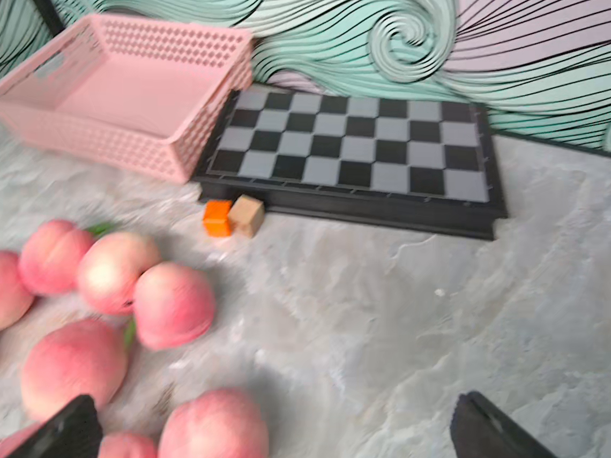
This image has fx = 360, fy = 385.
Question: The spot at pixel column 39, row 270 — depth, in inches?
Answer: about 13.3 inches

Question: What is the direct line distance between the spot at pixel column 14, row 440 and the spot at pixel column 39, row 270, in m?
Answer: about 0.144 metres

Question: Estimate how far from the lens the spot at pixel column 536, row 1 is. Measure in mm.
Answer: about 439 millimetres

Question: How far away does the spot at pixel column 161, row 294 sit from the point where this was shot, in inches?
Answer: about 12.3 inches

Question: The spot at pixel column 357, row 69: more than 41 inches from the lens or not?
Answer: no

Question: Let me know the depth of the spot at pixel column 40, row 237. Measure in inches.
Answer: about 13.7 inches

